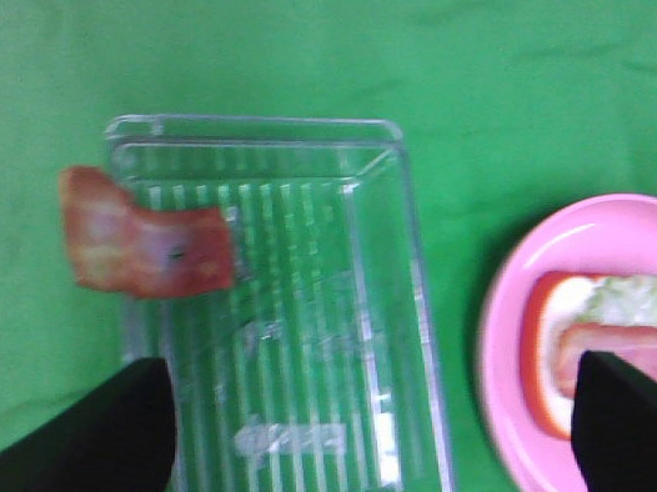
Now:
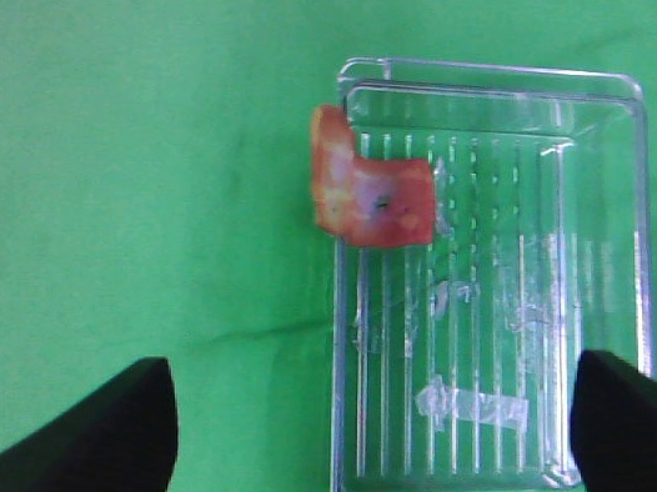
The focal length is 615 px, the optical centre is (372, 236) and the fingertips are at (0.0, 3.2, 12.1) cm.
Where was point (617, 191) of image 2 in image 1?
[400, 223]
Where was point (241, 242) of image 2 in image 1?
[29, 308]
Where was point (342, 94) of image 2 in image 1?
[108, 152]
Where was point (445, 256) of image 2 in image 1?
[248, 298]
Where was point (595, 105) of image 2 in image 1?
[365, 149]
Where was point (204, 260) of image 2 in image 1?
out of view
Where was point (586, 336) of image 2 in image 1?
[393, 357]
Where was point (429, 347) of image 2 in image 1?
[241, 389]
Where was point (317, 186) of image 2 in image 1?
[72, 245]
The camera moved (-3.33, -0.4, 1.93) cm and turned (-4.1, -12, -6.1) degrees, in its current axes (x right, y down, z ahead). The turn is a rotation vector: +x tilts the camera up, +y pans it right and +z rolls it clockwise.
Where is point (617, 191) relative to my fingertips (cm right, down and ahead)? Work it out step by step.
Same point in image 1: (400, 223)
Lens distortion: small
With the camera's turn undone = (400, 223) rotated by (4.1, 12, 6.1) degrees = (536, 188)
Parallax in x = 536 - 617 = -81 px
Pixels from centre = 536 - 372 = 164 px
Depth = (focal length * move right - pixels from centre * move ahead) / parallax = (615 * (-3.33) - 164 * 1.93) / (-81) = (-2047.95 - 316.52) / (-81) = -2364.47 / (-81) = 29.2 cm
Right of the camera = (x - centre x) * depth / focal length = (617 - 372) * 29.2 / 615 = 11.6 cm
Down from the camera = (y - centre y) * depth / focal length = (191 - 236) * 29.2 / 615 = -2.1 cm
Offset = (right, down, depth) - fingertips = (11.6, -2.1, 29.2) - (0.0, 3.2, 12.1) = (11.6, -5.3, 17.1) cm
Between the fingers? no
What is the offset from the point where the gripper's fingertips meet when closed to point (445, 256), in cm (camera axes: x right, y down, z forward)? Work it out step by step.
Same point in image 1: (248, 298)
Lens distortion: small
With the camera's turn undone = (248, 298) rotated by (4.1, 12, 6.1) degrees = (375, 246)
Parallax in x = 375 - 445 = -70 px
Pixels from centre = 375 - 372 = 3 px
Depth = (focal length * move right - pixels from centre * move ahead) / parallax = (615 * (-3.33) - 3 * 1.93) / (-70) = (-2047.95 - 5.79) / (-70) = -2053.74 / (-70) = 29.3 cm
Right of the camera = (x - centre x) * depth / focal length = (445 - 372) * 29.3 / 615 = 3.5 cm
Down from the camera = (y - centre y) * depth / focal length = (256 - 236) * 29.3 / 615 = 1.0 cm
Offset = (right, down, depth) - fingertips = (3.5, 1.0, 29.3) - (0.0, 3.2, 12.1) = (3.5, -2.2, 17.2) cm
Between the fingers? no
